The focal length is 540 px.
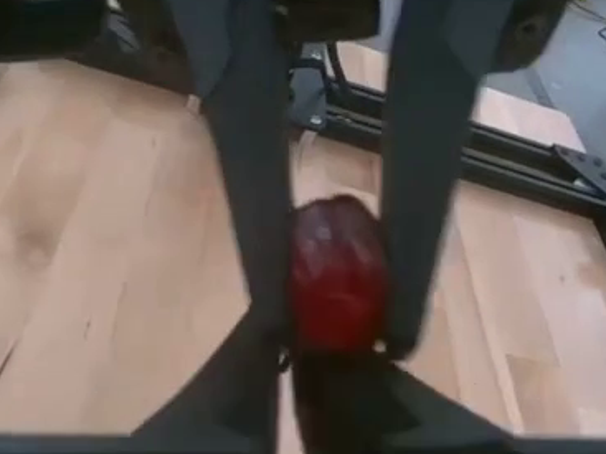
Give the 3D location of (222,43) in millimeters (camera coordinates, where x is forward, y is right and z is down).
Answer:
(97, -15, -33)

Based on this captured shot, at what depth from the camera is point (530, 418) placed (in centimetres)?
38.7

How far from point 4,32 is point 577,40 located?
3935mm

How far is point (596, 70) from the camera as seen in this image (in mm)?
3303

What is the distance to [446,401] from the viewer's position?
68 millimetres

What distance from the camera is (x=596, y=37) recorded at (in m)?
3.649

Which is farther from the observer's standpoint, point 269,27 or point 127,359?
point 127,359

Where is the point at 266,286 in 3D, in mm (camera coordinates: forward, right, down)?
(97, -7, 11)

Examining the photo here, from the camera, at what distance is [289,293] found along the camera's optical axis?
96 mm

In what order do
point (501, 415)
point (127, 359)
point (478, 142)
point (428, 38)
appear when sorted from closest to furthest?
1. point (428, 38)
2. point (127, 359)
3. point (501, 415)
4. point (478, 142)

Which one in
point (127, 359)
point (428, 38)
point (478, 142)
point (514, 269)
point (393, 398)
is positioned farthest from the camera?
point (478, 142)

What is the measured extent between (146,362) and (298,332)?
23.6 centimetres

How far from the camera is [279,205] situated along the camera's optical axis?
0.096m

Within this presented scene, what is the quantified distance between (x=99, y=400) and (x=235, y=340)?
0.750 feet

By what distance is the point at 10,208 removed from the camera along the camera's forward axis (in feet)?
1.083

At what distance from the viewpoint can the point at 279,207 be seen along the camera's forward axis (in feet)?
0.316

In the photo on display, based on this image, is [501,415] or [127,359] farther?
[501,415]

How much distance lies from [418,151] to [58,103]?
0.392 metres

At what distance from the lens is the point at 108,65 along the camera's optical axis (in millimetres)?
450

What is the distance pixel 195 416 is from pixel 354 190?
0.419m

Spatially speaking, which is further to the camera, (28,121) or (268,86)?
(28,121)

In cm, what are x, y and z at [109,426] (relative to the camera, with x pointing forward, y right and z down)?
(27.0, -10.2, 10.6)

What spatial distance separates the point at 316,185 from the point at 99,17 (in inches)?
12.90
